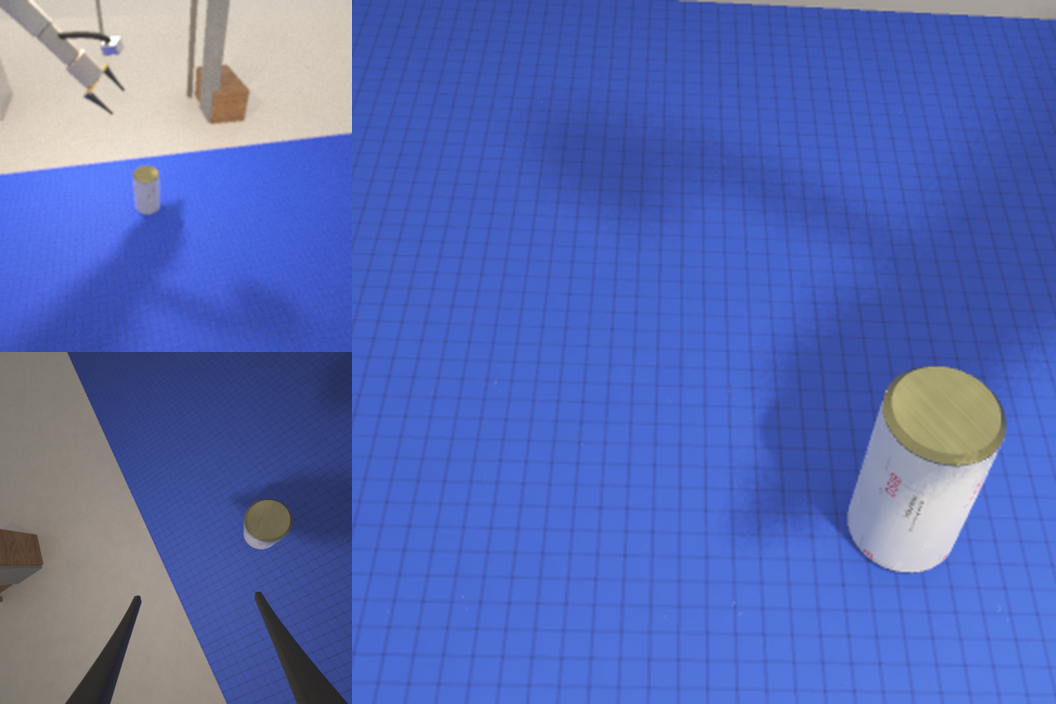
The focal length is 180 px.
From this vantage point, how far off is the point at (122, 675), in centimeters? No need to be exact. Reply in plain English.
I'd estimate 105 centimetres.
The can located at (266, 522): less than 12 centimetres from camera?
no
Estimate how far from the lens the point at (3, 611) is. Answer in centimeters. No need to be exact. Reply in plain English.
Roughly 149 centimetres.
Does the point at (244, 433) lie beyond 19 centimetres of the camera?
yes
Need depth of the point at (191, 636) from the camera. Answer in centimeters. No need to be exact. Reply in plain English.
That's 96 centimetres.
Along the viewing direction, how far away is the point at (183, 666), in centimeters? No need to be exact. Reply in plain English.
It's roughly 94 centimetres from the lens.
